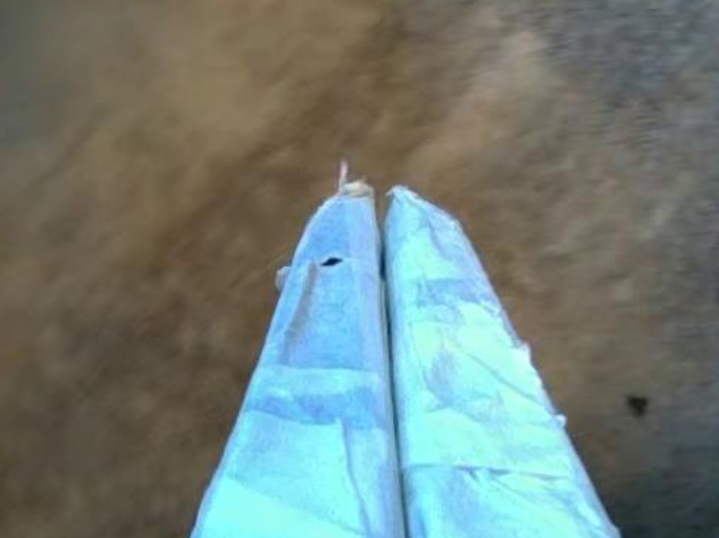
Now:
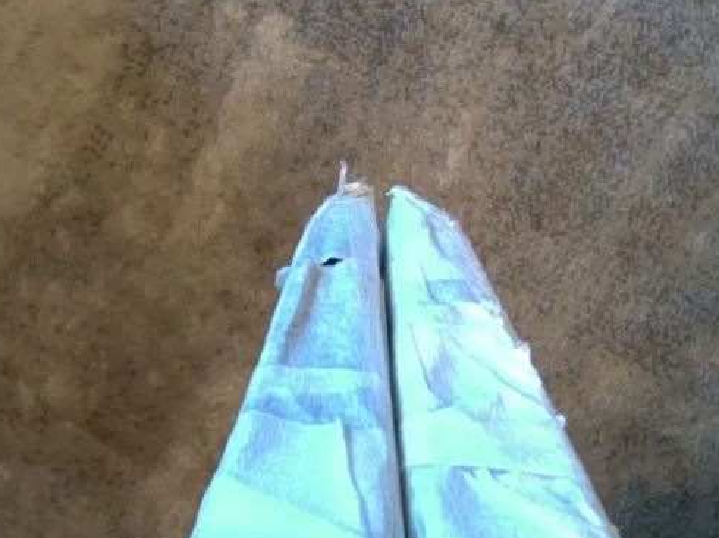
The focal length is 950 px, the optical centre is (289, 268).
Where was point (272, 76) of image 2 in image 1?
[509, 91]
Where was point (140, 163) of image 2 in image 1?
[359, 141]
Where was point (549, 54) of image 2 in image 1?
out of view
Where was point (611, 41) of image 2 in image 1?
out of view
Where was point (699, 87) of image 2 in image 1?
out of view
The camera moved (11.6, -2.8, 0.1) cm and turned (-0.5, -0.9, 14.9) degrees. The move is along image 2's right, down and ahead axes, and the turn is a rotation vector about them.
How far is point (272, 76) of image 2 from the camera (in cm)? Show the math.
In image 1: (509, 91)
Lens distortion: small
Without the rotation = (509, 91) rotated by (0.5, 0.9, -14.9) degrees = (471, 29)
Shift in x = 471 - 272 = 199 px
Pixels from centre = 471 - 289 = 182 px
Depth = (focal length · move right - pixels from centre · move ahead) / shift = (950 · 11.6 - 182 · 0.1) / 199 = (11020 - 18.2) / 199 = 11001.8 / 199 = 55.3 cm
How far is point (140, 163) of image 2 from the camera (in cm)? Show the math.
In image 1: (359, 141)
Lens distortion: small
Without the rotation = (359, 141) rotated by (0.5, 0.9, -14.9) degrees = (338, 117)
Shift in x = 338 - 140 = 198 px
Pixels from centre = 338 - 289 = 49 px
Depth = (focal length · move right - pixels from centre · move ahead) / shift = (950 · 11.6 - 49 · 0.1) / 198 = (11020 - 4.9) / 198 = 11015.1 / 198 = 55.6 cm
